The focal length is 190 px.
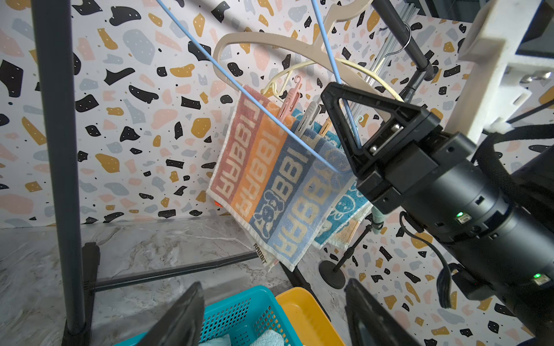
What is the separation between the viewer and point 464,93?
156mm

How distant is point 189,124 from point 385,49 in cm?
74.4

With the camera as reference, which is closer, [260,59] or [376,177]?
[376,177]

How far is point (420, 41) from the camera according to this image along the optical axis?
66.8 cm

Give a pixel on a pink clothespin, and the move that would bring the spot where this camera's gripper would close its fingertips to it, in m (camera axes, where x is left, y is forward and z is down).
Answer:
(289, 102), offset (-0.024, 0.209, -0.164)

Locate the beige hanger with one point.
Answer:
(270,39)

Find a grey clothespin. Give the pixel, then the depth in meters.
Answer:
(305, 118), 0.291 meters

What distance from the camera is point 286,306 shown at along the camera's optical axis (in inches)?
23.28

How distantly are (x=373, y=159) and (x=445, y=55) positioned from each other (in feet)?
2.484

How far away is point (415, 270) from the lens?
694 mm

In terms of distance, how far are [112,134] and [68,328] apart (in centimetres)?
37.1

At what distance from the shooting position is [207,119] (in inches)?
22.61

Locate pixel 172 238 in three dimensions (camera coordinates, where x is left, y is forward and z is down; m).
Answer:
(0.330, 0.632, 0.177)

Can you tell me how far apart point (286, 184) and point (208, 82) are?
1.214 feet

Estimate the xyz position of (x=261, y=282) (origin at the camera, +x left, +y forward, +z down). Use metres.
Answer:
(0.041, 0.630, 0.311)

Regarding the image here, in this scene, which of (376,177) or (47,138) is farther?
(47,138)

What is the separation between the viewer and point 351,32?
2.054ft

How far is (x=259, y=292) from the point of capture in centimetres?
48.3

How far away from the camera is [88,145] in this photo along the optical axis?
0.448 metres
